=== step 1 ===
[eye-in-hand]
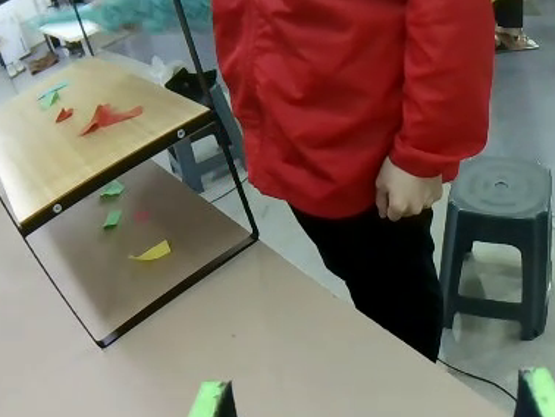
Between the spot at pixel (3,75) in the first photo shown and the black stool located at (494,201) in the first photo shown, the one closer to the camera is the black stool located at (494,201) in the first photo shown.
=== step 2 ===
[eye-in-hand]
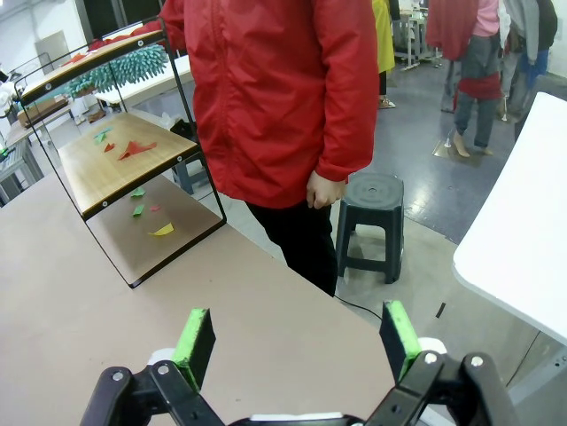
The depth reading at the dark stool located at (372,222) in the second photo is 1286 millimetres.
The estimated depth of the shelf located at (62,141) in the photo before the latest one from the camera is 525 millimetres.
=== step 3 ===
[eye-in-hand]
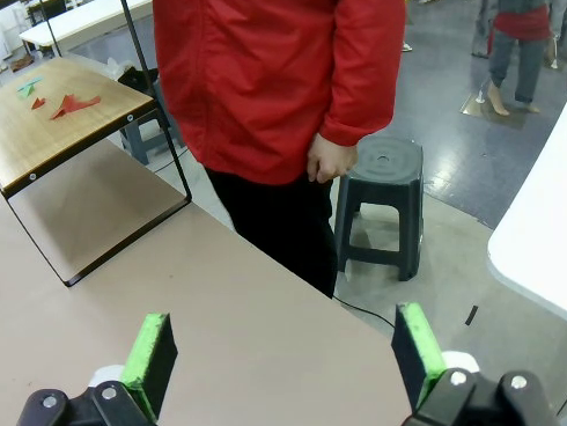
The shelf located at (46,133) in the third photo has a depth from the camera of 442 millimetres.
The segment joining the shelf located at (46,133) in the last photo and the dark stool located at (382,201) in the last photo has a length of 1050 millimetres.
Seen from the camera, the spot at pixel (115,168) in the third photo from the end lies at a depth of 453 millimetres.
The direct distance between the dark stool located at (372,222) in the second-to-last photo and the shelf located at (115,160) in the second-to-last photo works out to 1038 millimetres.
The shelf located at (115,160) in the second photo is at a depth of 488 millimetres.
